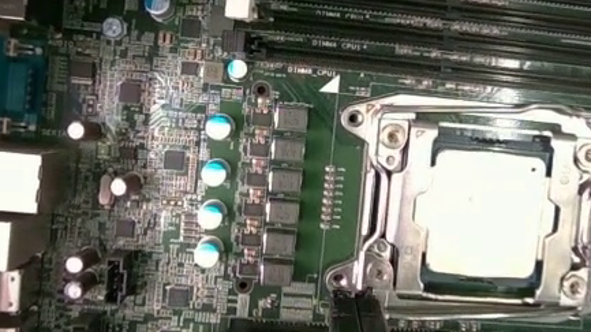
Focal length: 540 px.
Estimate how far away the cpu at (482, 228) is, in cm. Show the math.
Actual size ≈ 4.3 cm
Opposite edges: (479, 276), (487, 152)
Size in pixels = √((487 − 479)² + (276 − 152)²) = 124 px
Depth = focal length × actual size / size in pixels = 540 × 4.3 / 124 = 18.7 cm
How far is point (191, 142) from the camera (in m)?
0.183
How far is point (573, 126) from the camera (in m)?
0.191
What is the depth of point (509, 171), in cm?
18.4
